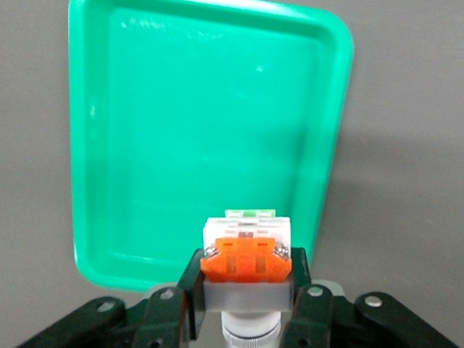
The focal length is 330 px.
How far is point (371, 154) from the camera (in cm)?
36.9
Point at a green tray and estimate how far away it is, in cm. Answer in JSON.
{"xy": [209, 95], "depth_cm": 34.7}
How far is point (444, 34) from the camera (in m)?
0.332
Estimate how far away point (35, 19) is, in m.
0.326
